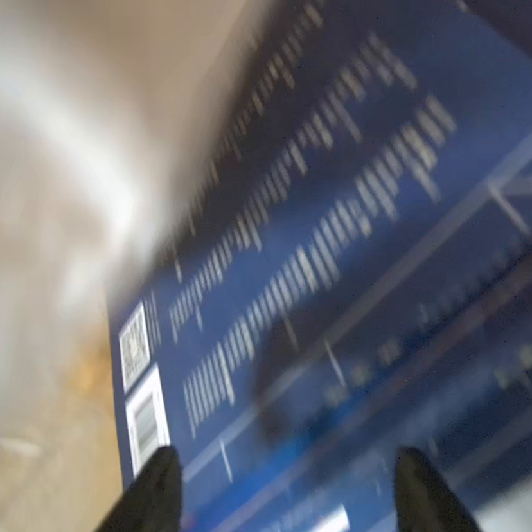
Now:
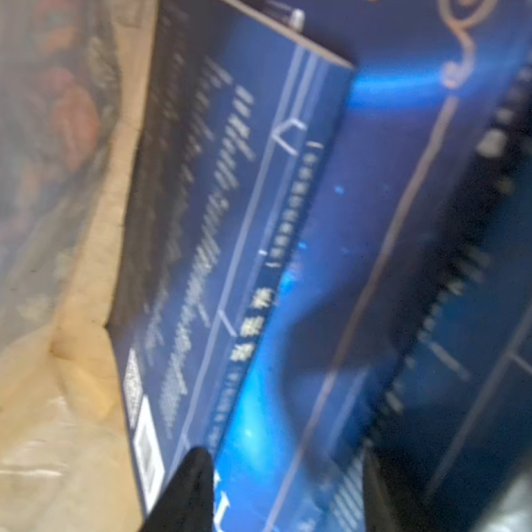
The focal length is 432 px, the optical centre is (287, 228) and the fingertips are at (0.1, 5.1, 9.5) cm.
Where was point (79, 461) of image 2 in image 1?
[62, 439]
